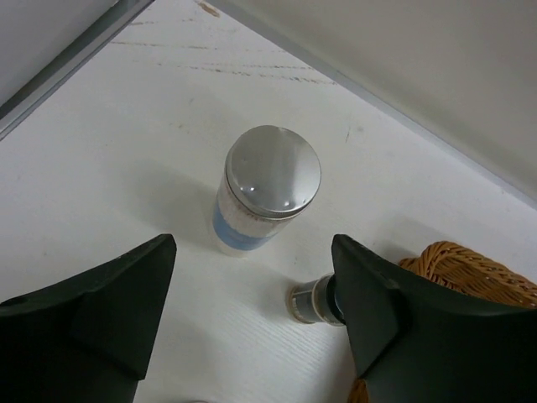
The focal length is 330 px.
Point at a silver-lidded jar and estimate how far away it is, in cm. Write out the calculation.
Location: (271, 180)
Opposite edges: (227, 158), (289, 221)
Apparent size = √((289 − 227)² + (221 − 158)²) = 88 px
Real size ≈ 5.3 cm
Distance from the camera = focal length × real size / apparent size = 330 × 5.3 / 88 = 19.9 cm
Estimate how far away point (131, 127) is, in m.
0.34
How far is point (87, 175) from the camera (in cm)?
31.5
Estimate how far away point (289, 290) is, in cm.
32.5
